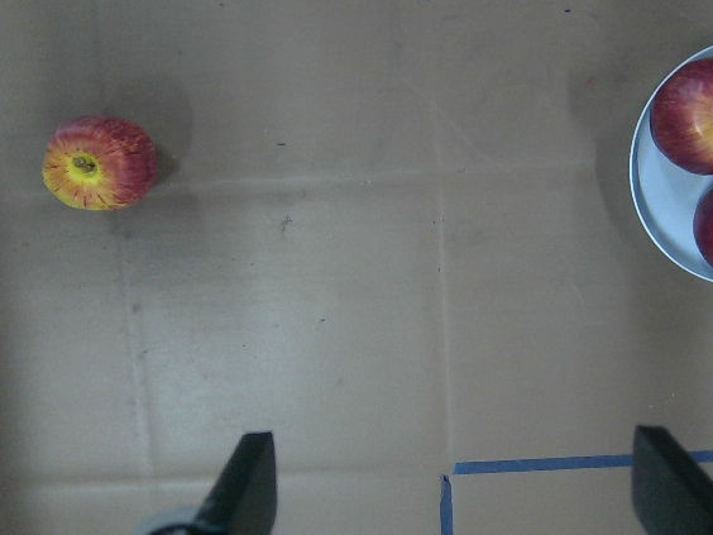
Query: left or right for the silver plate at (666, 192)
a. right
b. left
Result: a
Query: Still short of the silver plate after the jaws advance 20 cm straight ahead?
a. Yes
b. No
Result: a
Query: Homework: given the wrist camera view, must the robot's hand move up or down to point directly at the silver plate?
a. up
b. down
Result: a
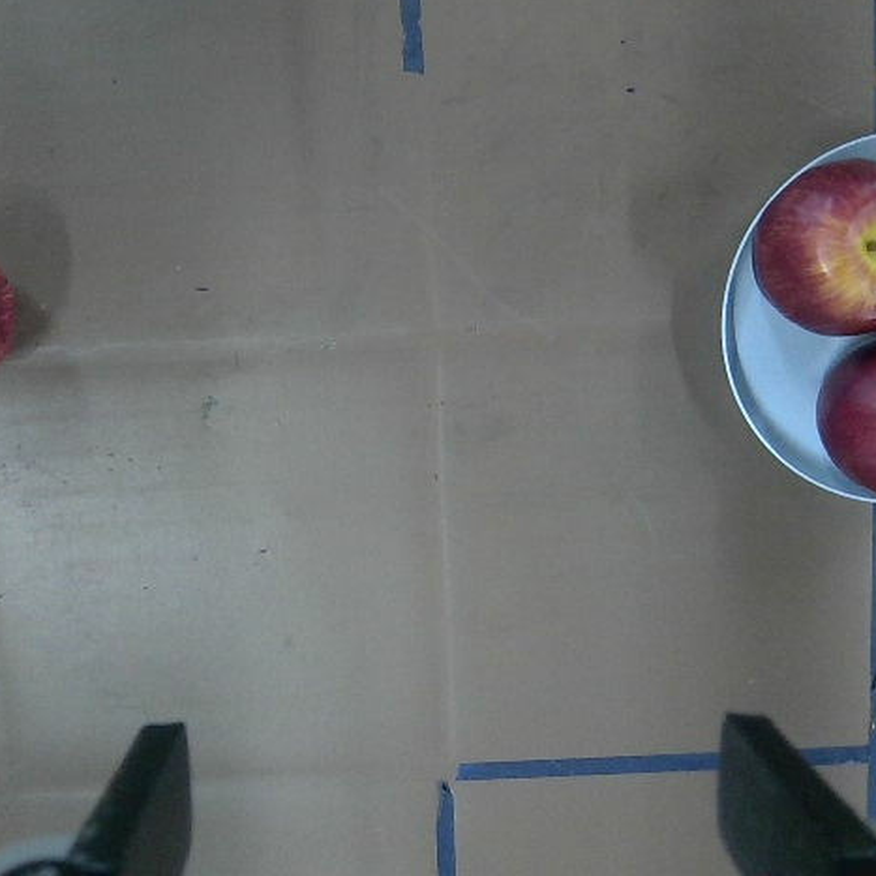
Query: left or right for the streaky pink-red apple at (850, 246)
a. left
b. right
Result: b
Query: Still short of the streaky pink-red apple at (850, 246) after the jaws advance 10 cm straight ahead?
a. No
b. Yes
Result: b
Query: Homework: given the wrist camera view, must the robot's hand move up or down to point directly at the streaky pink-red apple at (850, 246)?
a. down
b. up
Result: b
